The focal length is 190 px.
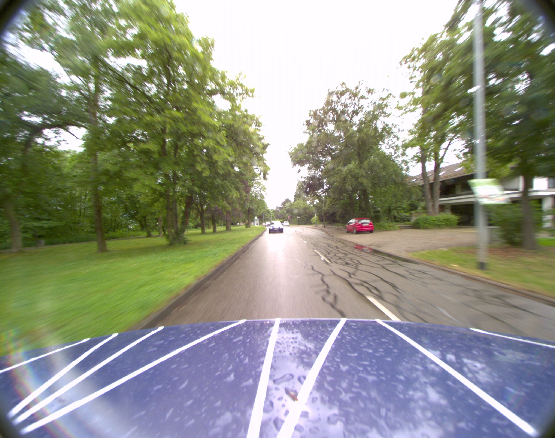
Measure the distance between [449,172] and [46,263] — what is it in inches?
1652

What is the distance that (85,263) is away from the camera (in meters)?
9.64

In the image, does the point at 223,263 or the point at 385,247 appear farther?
the point at 385,247

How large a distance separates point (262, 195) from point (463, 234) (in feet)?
122

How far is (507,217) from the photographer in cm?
786

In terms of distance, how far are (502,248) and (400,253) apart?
12.6ft

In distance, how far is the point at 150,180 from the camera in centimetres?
878

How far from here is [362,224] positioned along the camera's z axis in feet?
58.7

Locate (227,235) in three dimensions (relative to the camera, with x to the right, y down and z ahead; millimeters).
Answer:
(-5376, 1552, 20564)

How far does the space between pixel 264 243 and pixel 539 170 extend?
12447mm

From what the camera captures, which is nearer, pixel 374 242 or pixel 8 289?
pixel 8 289

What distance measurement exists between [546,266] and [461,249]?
3056 millimetres

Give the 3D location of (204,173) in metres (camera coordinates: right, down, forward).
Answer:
(-3.49, -2.25, 9.18)

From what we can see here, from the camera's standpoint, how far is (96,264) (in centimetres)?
902

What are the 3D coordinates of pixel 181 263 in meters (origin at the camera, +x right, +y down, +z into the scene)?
(-3.44, 1.50, 6.91)

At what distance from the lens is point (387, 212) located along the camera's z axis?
2566cm

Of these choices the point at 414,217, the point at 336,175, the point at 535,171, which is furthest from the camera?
the point at 414,217

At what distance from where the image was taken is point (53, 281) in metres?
5.78

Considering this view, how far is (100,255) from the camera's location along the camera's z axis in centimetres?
1222

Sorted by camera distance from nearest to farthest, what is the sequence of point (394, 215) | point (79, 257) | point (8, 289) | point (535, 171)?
1. point (8, 289)
2. point (535, 171)
3. point (79, 257)
4. point (394, 215)

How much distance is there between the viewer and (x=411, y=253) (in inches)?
361

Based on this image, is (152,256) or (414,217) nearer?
(152,256)

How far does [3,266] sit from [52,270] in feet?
17.9
